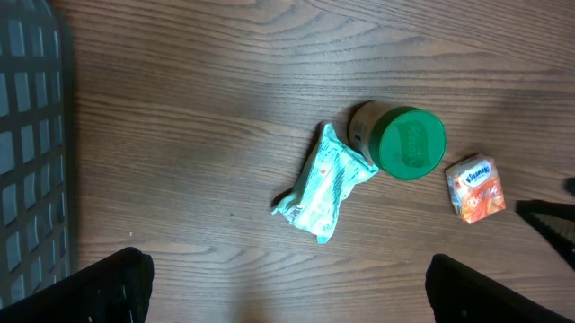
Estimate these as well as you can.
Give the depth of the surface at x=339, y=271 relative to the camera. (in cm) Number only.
39.2
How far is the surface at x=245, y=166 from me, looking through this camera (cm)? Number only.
33.2
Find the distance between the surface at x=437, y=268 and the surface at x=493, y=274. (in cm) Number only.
44.6
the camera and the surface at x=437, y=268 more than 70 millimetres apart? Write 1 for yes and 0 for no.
1
